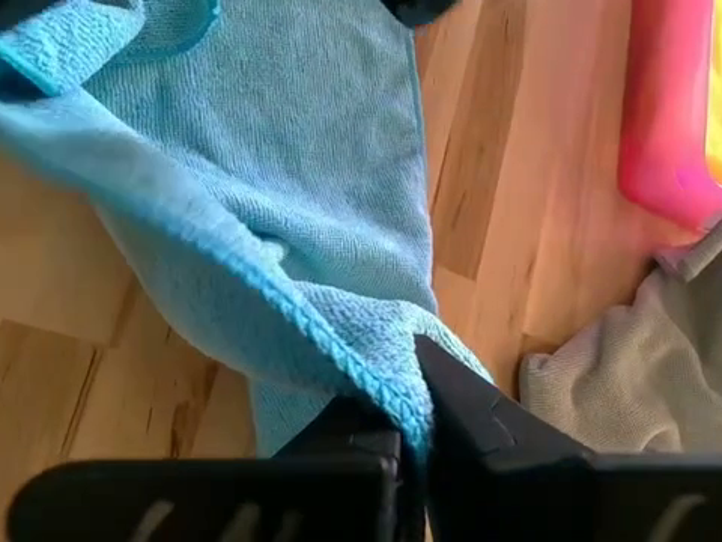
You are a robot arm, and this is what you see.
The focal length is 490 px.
Please report the distance between the lens and the spot at <707, 381>. In cm, please. A rough figure will do.
=> 33
Distance of the spot at <430, 237> relative to the spot at <707, 381>, in cm? A rough figure will do.
=> 22
Estimate the camera's range to the spot at <139, 316>. In cm, please. A rough figure will do.
=> 21
Quick one: depth of the spot at <394, 253>, in cm? A rough figure will do.
=> 25
Find the depth of the spot at <561, 187>. In cm, please. A rough figure will do.
=> 34
Compared to the spot at <57, 435>, how much farther from the lens is the spot at <430, 237>, in cm? A rough figure will do.
=> 8
